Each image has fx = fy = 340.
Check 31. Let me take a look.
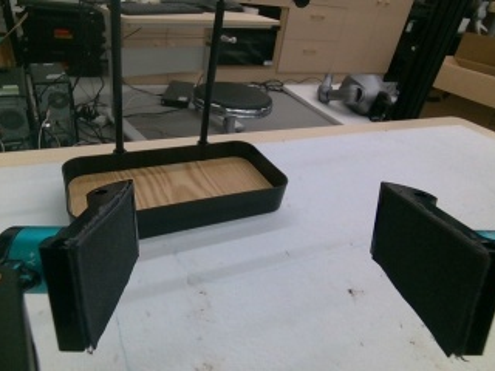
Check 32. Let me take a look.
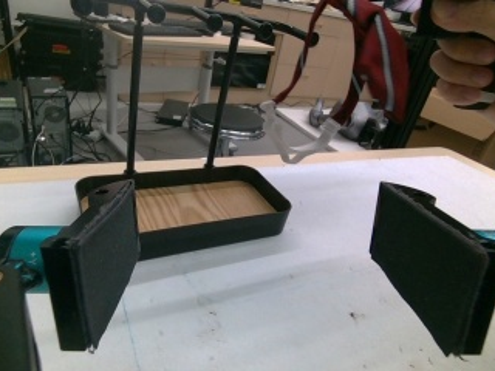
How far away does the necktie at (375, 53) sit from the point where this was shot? Estimated at 0.219 m.
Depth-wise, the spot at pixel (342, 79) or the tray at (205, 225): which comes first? That would be the tray at (205, 225).
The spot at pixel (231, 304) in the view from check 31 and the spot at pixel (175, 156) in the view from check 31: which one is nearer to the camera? Should be the spot at pixel (231, 304) in the view from check 31.
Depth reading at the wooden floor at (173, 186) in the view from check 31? I'd estimate 0.344 m.
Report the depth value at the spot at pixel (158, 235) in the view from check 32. Roughly 0.283 m from the viewpoint.
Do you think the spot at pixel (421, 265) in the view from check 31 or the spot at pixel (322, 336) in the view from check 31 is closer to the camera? The spot at pixel (421, 265) in the view from check 31 sits closer.
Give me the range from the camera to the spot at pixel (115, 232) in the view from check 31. It's about 0.083 m away.
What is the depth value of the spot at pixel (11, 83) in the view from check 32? Estimated at 1.411 m.
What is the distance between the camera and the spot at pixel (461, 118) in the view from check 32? Estimated at 1.993 m.
